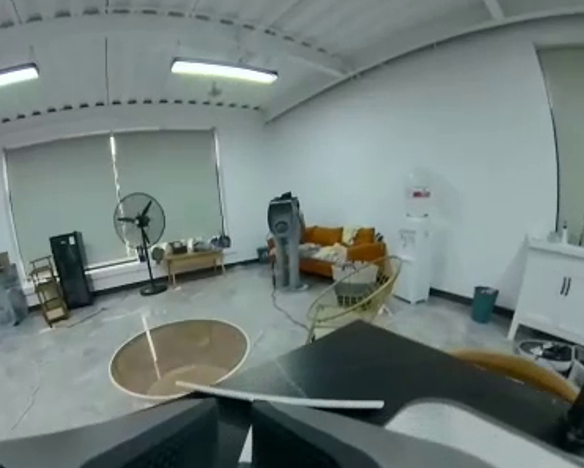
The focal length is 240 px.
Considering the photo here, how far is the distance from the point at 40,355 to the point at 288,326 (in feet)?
7.533

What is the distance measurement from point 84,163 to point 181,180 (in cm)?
158.6

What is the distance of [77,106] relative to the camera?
2.409 meters

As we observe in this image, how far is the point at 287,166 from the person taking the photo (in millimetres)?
4275

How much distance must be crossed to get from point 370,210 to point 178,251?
2.874 meters

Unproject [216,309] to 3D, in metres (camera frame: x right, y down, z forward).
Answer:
(-0.774, 0.777, 2.271)

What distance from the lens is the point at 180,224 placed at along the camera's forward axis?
3688mm

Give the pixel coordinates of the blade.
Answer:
(247, 448)

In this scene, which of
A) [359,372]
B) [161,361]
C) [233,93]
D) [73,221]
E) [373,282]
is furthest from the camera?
[233,93]

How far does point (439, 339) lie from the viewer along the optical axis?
1661mm

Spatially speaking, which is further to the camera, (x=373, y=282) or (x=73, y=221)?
(x=73, y=221)

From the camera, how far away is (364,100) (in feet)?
9.771

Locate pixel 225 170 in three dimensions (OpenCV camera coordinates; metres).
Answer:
(-1.122, -1.139, 4.088)

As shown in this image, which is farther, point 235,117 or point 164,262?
point 235,117

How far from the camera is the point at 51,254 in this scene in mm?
2398

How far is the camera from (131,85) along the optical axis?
2510 mm

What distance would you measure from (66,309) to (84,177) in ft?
6.647

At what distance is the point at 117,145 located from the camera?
10.012 feet
